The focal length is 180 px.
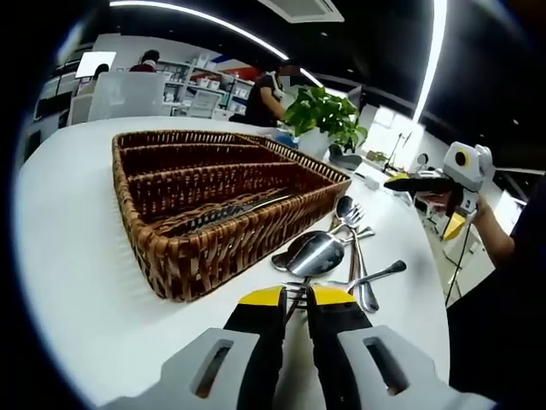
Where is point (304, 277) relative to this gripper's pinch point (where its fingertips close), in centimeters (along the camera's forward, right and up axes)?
(2.5, 1.6, -0.8)

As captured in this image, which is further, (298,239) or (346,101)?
(346,101)

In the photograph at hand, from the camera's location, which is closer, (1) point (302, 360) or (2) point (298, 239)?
(1) point (302, 360)

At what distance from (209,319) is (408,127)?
204.54 inches

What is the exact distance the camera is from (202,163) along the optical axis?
23.8 cm

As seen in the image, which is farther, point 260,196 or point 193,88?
point 193,88

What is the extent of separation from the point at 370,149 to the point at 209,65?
443.3 cm

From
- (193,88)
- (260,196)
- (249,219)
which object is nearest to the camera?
(249,219)

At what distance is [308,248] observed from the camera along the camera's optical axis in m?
0.169

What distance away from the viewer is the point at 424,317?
135 millimetres

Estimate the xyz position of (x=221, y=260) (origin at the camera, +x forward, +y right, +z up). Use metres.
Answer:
(0.100, -0.041, -0.031)

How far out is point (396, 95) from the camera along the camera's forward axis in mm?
3064

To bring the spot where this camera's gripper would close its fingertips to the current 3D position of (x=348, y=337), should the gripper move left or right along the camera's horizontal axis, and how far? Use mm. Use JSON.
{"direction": "right", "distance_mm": 25}

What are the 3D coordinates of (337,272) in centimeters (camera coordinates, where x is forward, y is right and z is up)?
(17.0, 4.9, -6.3)

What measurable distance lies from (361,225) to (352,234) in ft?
0.218

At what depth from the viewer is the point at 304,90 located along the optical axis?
59.9cm

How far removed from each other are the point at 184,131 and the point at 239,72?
448.7 cm

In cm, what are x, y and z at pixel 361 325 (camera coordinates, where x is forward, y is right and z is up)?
(6.2, 3.1, -5.0)

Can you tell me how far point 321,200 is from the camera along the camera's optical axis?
215mm

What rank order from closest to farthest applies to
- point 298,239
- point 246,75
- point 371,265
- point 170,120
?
1. point 298,239
2. point 371,265
3. point 170,120
4. point 246,75

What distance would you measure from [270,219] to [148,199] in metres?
0.105

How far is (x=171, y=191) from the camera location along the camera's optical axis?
134 mm

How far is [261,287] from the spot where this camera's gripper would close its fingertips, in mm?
20

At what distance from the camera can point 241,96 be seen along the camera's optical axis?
11.623 feet

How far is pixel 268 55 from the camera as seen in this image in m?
3.219

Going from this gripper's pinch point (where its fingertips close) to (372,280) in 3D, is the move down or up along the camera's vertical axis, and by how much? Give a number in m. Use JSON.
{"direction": "down", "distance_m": 0.028}

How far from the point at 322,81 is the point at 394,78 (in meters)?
2.273
